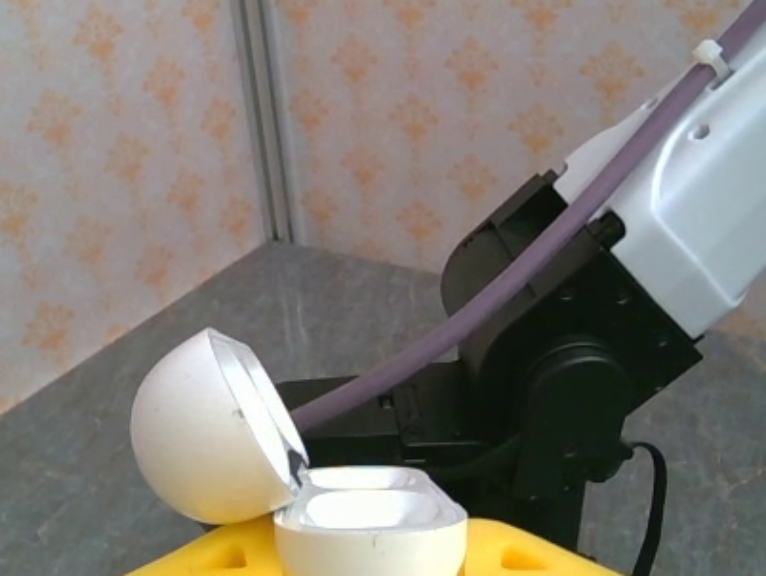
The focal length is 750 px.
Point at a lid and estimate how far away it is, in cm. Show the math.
Location: (218, 451)
Opposite edges: (166, 358), (258, 516)
Size in pixels = √((258 - 166)² + (516 - 358)²) = 183 px
True size ≈ 2.0 cm
Depth = focal length · true size / size in pixels = 750 · 2.0 / 183 = 8.2 cm
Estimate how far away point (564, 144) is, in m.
0.754
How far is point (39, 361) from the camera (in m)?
0.726
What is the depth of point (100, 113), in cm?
73.6
